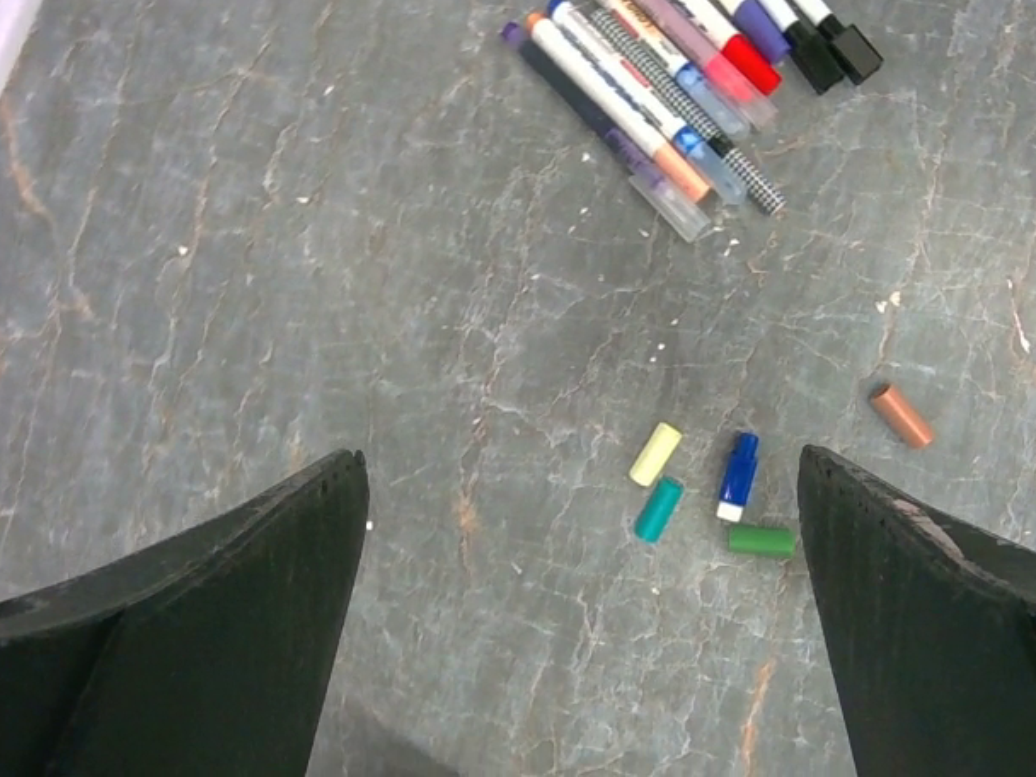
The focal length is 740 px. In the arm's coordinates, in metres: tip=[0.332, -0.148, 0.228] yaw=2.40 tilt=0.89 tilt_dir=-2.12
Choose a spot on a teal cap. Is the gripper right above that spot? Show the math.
Teal cap: at (665, 496)
Spot straight below the gripper: (683, 400)
Offset right in the picture ≈ -0.008 m
Offset up in the picture ≈ -0.046 m
Picture right, in the arm's axes = (cos(yaw), sin(yaw)) = (cos(2.40), sin(2.40)) = (-0.737, 0.675)
Picture up, in the arm's axes = (-sin(yaw), cos(yaw)) = (-0.675, -0.737)
Move = offset right × picture right + offset up × picture up = -0.008 × (-0.737, 0.675) + (-0.046) × (-0.675, -0.737) = (0.037, 0.029) m
Goal = tip + move = (0.332, -0.148) + (0.037, 0.029) = (0.369, -0.119) m
Distance to move = √(0.037² + 0.029²) = 0.047 m
Lined up (within 0.02 m)? 0.047 ≥ 0.02, so no
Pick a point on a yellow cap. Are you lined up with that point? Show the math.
Yellow cap: at (665, 437)
Spot straight below the gripper: (683, 400)
Offset right in the picture ≈ -0.007 m
Offset up in the picture ≈ -0.017 m
Picture right, in the arm's axes = (cos(yaw), sin(yaw)) = (cos(2.40), sin(2.40)) = (-0.737, 0.675)
Picture up, in the arm's axes = (-sin(yaw), cos(yaw)) = (-0.675, -0.737)
Move = offset right × picture right + offset up × picture up = -0.007 × (-0.737, 0.675) + (-0.017) × (-0.675, -0.737) = (0.017, 0.008) m
Goal = tip + move = (0.332, -0.148) + (0.017, 0.008) = (0.349, -0.140) m
Distance to move = √(0.017² + 0.008²) = 0.019 m
Lined up (within 0.02 m)? 0.019 < 0.02, so yes
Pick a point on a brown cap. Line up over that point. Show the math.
Brown cap: at (886, 401)
Spot straight below the gripper: (683, 400)
Offset right in the picture ≈ 0.093 m
Offset up in the picture ≈ 0.001 m
Picture right, in the arm's axes = (cos(yaw), sin(yaw)) = (cos(2.40), sin(2.40)) = (-0.737, 0.675)
Picture up, in the arm's axes = (-sin(yaw), cos(yaw)) = (-0.675, -0.737)
Move = offset right × picture right + offset up × picture up = 0.093 × (-0.737, 0.675) + 0.001 × (-0.675, -0.737) = (-0.069, 0.062) m
Goal = tip + move = (0.332, -0.148) + (-0.069, 0.062) = (0.263, -0.086) m
Distance to move = √((-0.069)² + 0.062²) = 0.093 m
Already lined up (within 0.02 m)? 0.093 ≥ 0.02, so no
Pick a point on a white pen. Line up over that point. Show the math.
White pen: at (600, 53)
Spot straight below the gripper: (683, 400)
Offset right in the picture ≈ -0.036 m
Offset up in the picture ≈ 0.165 m
Picture right, in the arm's axes = (cos(yaw), sin(yaw)) = (cos(2.40), sin(2.40)) = (-0.737, 0.675)
Picture up, in the arm's axes = (-sin(yaw), cos(yaw)) = (-0.675, -0.737)
Move = offset right × picture right + offset up × picture up = -0.036 × (-0.737, 0.675) + 0.165 × (-0.675, -0.737) = (-0.085, -0.146) m
Goal = tip + move = (0.332, -0.148) + (-0.085, -0.146) = (0.247, -0.294) m
Distance to move = √((-0.085)² + (-0.146)²) = 0.169 m
Already lined up (within 0.02 m)? 0.169 ≥ 0.02, so no
